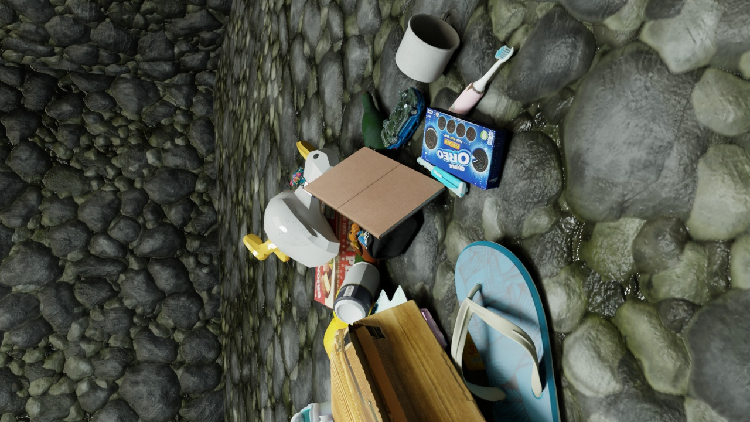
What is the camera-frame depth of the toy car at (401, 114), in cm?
93.6
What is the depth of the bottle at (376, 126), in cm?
104.0
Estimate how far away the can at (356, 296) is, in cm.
99.3
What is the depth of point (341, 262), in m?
1.157
